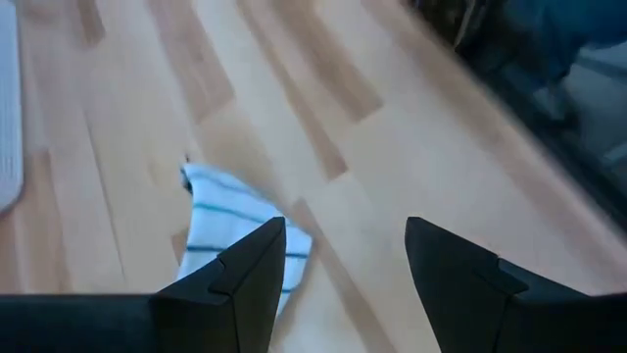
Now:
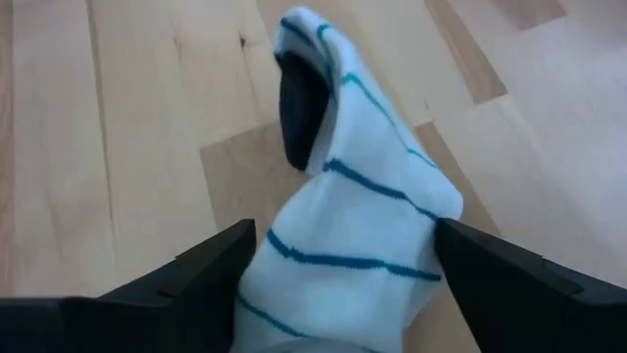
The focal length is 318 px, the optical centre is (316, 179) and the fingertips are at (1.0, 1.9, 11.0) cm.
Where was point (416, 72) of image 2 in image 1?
[292, 163]
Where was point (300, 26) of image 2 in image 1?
[186, 174]
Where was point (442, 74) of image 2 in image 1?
[308, 162]
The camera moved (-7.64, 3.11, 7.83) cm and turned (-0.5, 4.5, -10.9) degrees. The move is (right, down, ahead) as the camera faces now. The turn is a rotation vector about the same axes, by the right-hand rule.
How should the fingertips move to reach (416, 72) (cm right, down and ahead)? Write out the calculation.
In image 1: (292, 163)
Lens distortion: small
Without the rotation = (292, 163) rotated by (0.5, -4.5, 10.9) degrees = (271, 153)
Shift in x = 271 - 416 = -145 px
Pixels from centre = 271 - 316 = -45 px
Depth = (focal length * move right - pixels from centre * move ahead) / shift = (318 * (-7.64) - (-45) * 7.83) / (-145) = (-2429.52 - (-352.35)) / (-145) = -2077.17 / (-145) = 14.3 cm
Right of the camera = (x - centre x) * depth / focal length = (416 - 316) * 14.3 / 318 = 4.5 cm
Down from the camera = (y - centre y) * depth / focal length = (72 - 179) * 14.3 / 318 = -4.8 cm
From the fingertips = (right, down, depth) - fingertips = (4.5, -4.8, 14.3) - (1.0, 1.9, 11.0) = (3.5, -6.7, 3.3) cm
Between the fingers? no
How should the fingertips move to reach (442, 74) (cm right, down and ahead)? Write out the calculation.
In image 1: (308, 162)
Lens distortion: small
Without the rotation = (308, 162) rotated by (0.5, -4.5, 10.9) degrees = (287, 156)
Shift in x = 287 - 442 = -155 px
Pixels from centre = 287 - 316 = -29 px
Depth = (focal length * move right - pixels from centre * move ahead) / shift = (318 * (-7.64) - (-29) * 7.83) / (-155) = (-2429.52 - (-227.07)) / (-155) = -2202.45 / (-155) = 14.2 cm
Right of the camera = (x - centre x) * depth / focal length = (442 - 316) * 14.2 / 318 = 5.6 cm
Down from the camera = (y - centre y) * depth / focal length = (74 - 179) * 14.2 / 318 = -4.7 cm
From the fingertips = (right, down, depth) - fingertips = (5.6, -4.7, 14.2) - (1.0, 1.9, 11.0) = (4.6, -6.6, 3.2) cm
Between the fingers? no
